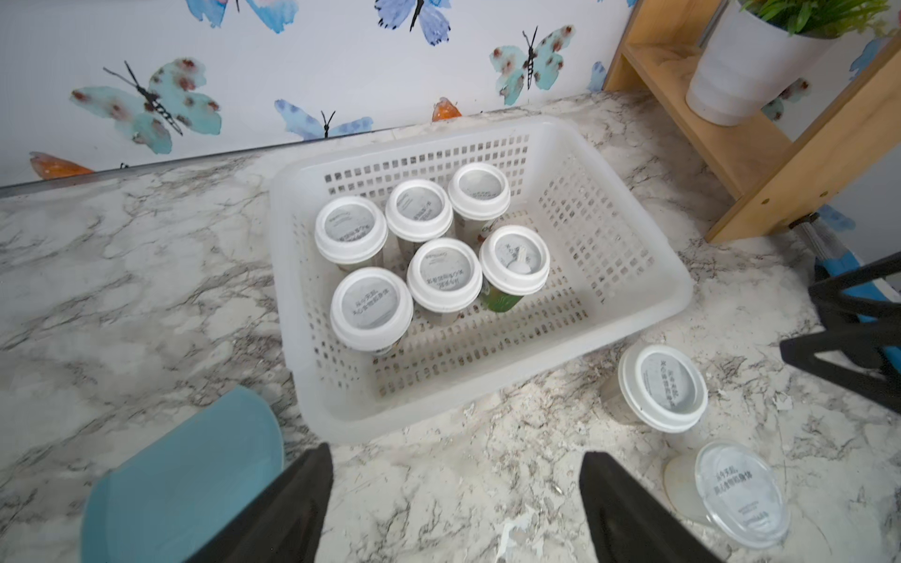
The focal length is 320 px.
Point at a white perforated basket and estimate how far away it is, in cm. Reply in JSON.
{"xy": [617, 282], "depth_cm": 33.2}
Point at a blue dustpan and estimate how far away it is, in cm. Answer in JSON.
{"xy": [164, 503], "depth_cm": 26.2}
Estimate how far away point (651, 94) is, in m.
0.64
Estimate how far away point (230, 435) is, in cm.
29.0
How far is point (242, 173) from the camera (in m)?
0.44
